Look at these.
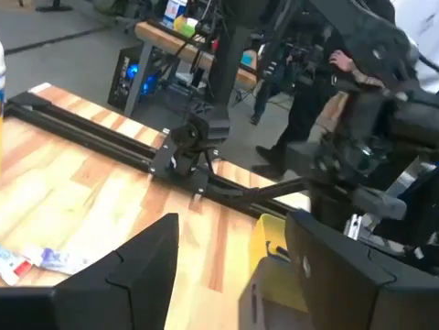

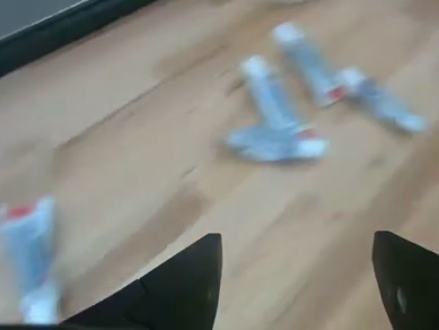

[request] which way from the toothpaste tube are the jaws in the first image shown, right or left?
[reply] Right
